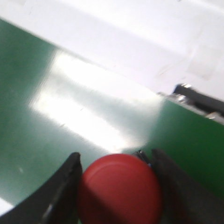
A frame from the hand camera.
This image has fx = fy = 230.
Operator: Estimate how far the green belt at 37,117 lies from the point at 69,40 in the physical scene. (Unit: centimeters)
Robot: Approximately 13.7 centimeters.
Operator: Estimate how far the point at 61,43 lies from the point at 49,25 in the physical scene. (Unit: centimeters)
Robot: Approximately 3.3 centimeters.
Operator: Estimate how far the point at 25,106 lies from the point at 63,167 in the physical scene. (Unit: centimeters)
Robot: Approximately 14.9 centimeters.
